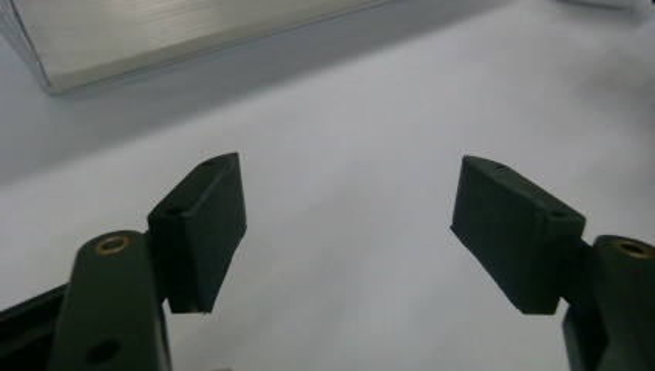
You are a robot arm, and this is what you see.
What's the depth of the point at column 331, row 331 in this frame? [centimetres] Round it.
15 centimetres
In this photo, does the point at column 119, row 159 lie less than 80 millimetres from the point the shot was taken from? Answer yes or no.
no
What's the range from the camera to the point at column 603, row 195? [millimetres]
223 millimetres
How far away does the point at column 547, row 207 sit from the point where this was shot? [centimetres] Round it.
7 centimetres
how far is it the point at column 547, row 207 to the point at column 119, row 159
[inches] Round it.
7 inches
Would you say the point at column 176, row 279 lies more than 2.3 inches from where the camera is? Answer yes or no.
yes
